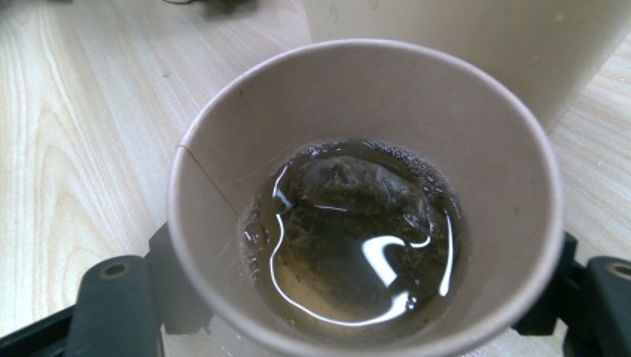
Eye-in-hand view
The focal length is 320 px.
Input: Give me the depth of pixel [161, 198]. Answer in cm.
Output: 16.3
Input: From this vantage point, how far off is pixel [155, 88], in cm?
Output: 21.5
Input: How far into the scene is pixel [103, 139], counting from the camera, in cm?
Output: 19.3
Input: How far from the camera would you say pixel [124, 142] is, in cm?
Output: 19.0
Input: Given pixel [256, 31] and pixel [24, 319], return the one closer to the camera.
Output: pixel [24, 319]
